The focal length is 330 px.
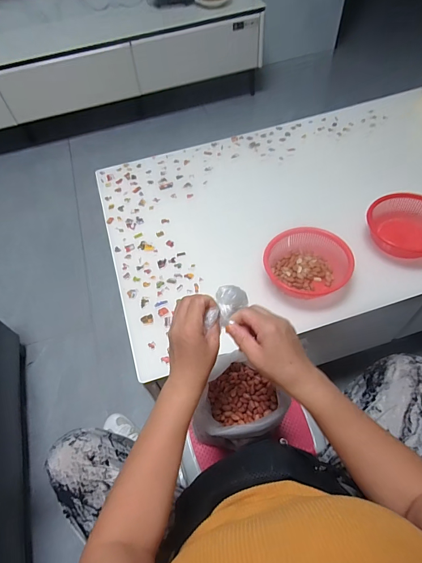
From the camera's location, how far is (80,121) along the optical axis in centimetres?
193.6

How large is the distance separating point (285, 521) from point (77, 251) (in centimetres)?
138.6

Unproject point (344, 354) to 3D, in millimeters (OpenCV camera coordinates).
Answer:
(391, 218, 941)

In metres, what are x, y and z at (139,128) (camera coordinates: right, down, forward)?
(-0.404, -0.840, 1.934)

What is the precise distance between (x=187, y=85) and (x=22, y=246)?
1239 mm

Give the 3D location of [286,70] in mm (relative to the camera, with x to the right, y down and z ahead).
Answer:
(461, -1273, 2155)

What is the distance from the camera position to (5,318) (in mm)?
1208

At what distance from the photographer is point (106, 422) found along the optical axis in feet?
3.032

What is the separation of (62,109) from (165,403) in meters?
1.898

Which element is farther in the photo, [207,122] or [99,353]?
[207,122]

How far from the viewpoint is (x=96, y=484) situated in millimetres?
465

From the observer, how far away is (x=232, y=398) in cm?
55.1

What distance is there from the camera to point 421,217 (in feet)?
2.533

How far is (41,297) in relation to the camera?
51.51 inches

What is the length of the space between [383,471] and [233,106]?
2077 millimetres

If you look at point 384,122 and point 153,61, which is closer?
point 384,122

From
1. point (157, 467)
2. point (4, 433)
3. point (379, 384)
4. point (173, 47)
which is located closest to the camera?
point (157, 467)

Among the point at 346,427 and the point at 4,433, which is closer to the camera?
the point at 346,427

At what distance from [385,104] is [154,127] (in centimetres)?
125.3

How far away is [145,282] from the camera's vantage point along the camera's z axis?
2.443 feet

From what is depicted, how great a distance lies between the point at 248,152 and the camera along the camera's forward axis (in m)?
1.018

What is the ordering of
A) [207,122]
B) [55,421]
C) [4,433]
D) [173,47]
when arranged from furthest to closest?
[207,122]
[173,47]
[55,421]
[4,433]

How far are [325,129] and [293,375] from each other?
0.927 m
